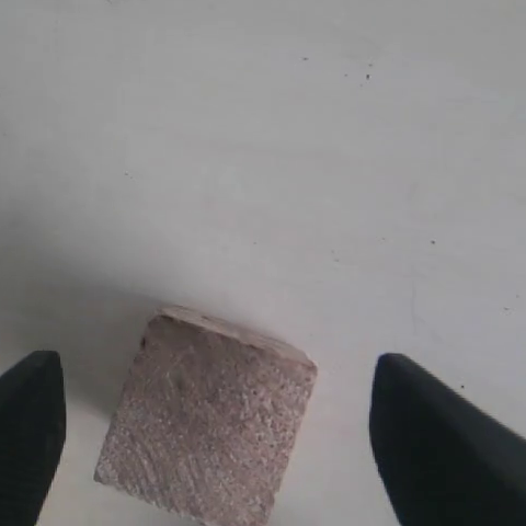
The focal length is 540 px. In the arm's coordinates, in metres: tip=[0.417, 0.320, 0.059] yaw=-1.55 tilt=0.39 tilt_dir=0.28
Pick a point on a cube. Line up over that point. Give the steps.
Cube: pixel (199, 441)
Spot straight below the gripper: (221, 364)
Gap right in the picture ~ -0.005 m
Gap up in the picture ~ -0.020 m
Picture right, in the arm's axes = (cos(yaw), sin(yaw)) = (cos(-1.55), sin(-1.55)) = (0.021, -1.000)
Picture up, in the arm's axes = (-sin(yaw), cos(yaw)) = (1.000, 0.021)
Move = gap right * picture right + gap up * picture up = -0.005 * (0.021, -1.000) + (-0.020) * (1.000, 0.021) = (-0.020, 0.005) m
Goal = tip + move = (0.417, 0.320) + (-0.020, 0.005) = (0.397, 0.325) m
Length of the move = sqrt((-0.020)**2 + 0.005**2) = 0.021 m
Lined up already (within 0.02 m)? 0.021 >= 0.02, so no
